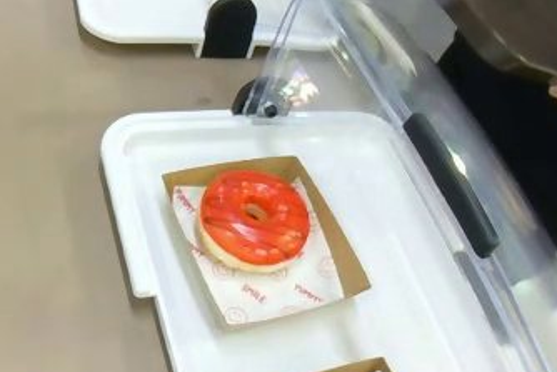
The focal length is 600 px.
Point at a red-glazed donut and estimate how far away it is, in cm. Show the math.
Pixel: (254, 221)
Edge pixels: (200, 205), (307, 237)
Apparent span = sqrt((307 - 200)^2 + (237 - 205)^2) = 112 px
True span: about 8.8 cm
Depth = focal length * true span / apparent span = 600 * 8.8 / 112 = 47.1 cm
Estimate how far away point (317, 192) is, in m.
0.508
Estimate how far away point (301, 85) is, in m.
0.526
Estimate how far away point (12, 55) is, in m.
0.577
